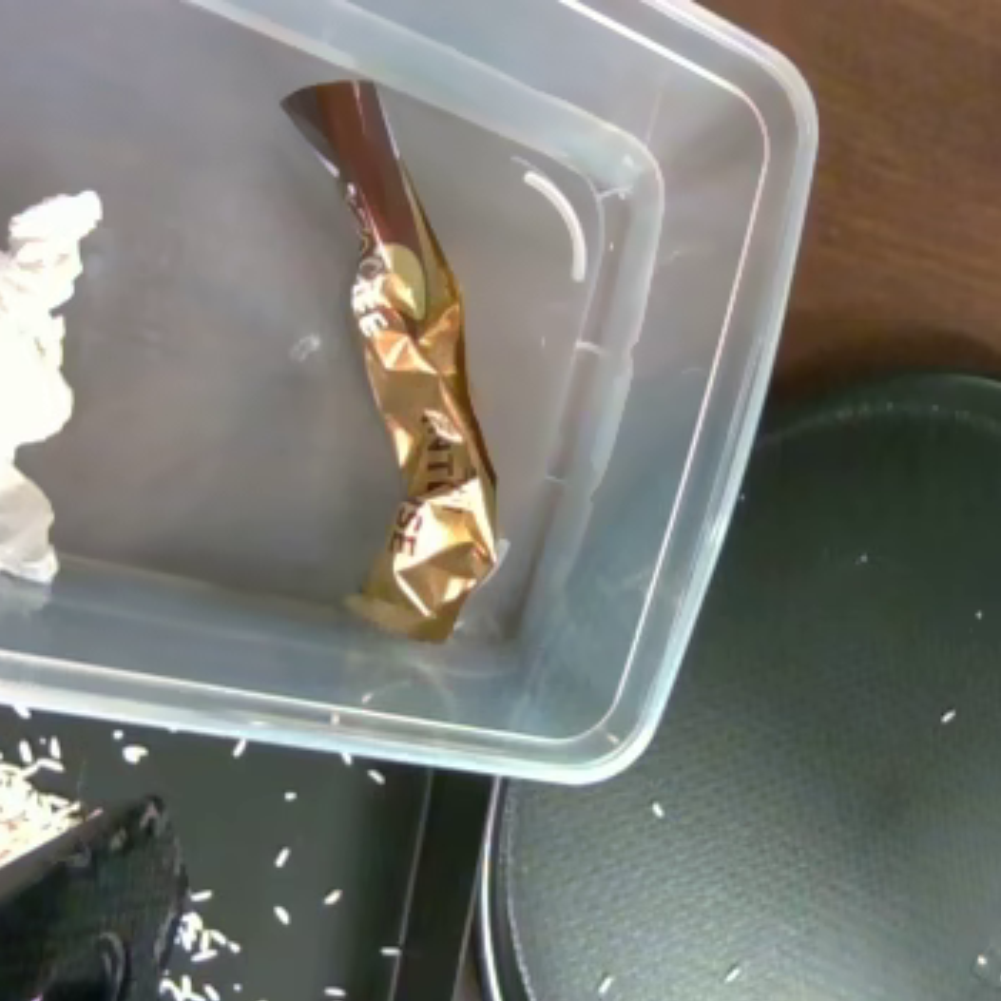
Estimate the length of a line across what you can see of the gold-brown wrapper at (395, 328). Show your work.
Real size ≈ 15.9 cm
Opposite edges: (364, 81), (435, 641)
Size in pixels = sqrt((435 - 364)^2 + (641 - 81)^2) = 564 px
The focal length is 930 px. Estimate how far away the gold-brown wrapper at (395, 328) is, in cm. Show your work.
Depth = focal length * real size / size in pixels = 930 * 15.9 / 564 = 26.2 cm
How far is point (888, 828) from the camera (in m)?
0.391
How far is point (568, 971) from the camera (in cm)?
34.1
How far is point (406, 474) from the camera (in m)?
0.282
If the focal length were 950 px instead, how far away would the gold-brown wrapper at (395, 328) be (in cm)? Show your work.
Depth = focal length * real size / size in pixels = 950 * 15.9 / 564 = 26.8 cm
